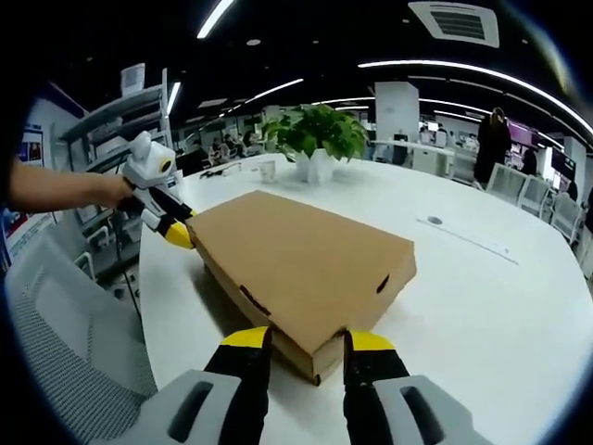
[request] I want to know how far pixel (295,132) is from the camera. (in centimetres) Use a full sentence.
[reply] Pixel (295,132) lies at roughly 57.7 centimetres from the camera.
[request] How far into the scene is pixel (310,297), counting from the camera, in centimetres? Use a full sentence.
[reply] The z-distance from the camera to pixel (310,297) is 12.6 centimetres.
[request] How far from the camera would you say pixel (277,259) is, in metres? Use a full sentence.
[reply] The distance from the camera to pixel (277,259) is 0.164 metres.
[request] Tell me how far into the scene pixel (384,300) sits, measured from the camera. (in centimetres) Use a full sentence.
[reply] The depth of pixel (384,300) is 14.3 centimetres.
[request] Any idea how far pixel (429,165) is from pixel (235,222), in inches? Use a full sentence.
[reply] Pixel (235,222) lies at a distance from pixel (429,165) of about 122.1 inches.
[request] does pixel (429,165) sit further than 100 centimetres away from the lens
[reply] Yes
